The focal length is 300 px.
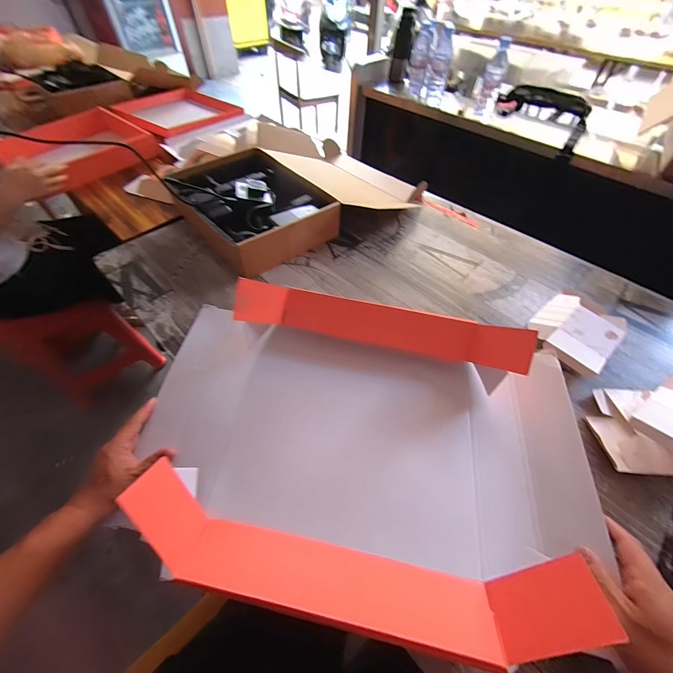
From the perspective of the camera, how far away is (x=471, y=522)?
37.3 centimetres

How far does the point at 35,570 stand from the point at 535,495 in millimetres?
592

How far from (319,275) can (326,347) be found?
17.9 centimetres

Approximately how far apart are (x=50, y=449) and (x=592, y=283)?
1982 mm

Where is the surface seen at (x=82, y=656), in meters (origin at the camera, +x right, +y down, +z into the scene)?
(-0.682, 0.860, 0.806)

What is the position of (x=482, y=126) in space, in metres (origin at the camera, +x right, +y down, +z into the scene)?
(0.482, -0.694, 0.991)

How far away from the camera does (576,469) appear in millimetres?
375

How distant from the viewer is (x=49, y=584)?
81.9 centimetres

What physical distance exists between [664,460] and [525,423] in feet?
0.57

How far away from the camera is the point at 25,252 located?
0.86m

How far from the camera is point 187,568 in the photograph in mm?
306

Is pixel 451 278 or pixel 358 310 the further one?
pixel 451 278

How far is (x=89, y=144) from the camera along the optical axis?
1.06 metres

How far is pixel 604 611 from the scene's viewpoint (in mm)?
233

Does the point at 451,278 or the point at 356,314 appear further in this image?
the point at 451,278

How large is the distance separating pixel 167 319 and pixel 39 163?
25.17 inches

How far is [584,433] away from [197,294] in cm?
70.3

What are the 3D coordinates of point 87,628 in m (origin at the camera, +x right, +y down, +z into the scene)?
(-0.689, 0.808, 0.829)

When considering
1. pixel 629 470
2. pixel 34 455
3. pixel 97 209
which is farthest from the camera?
pixel 34 455

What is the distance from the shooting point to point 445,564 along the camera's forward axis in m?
0.36

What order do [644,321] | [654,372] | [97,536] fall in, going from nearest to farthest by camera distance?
[654,372], [644,321], [97,536]

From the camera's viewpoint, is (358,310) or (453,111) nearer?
(358,310)

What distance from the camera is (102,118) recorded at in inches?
42.01
